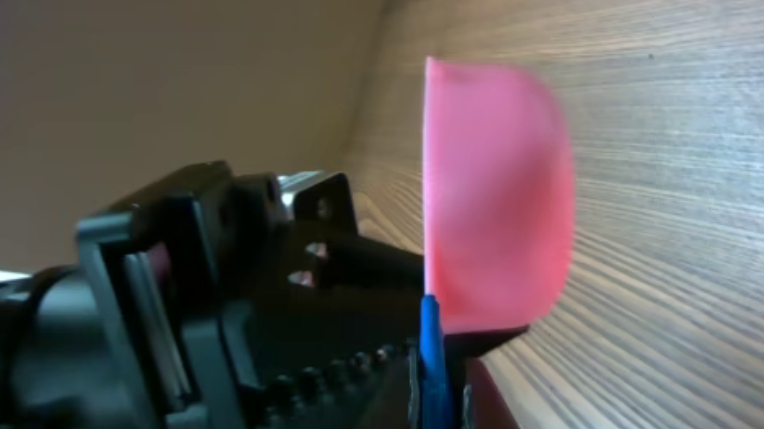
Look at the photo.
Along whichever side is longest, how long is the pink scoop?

Around 65 millimetres, longest side.

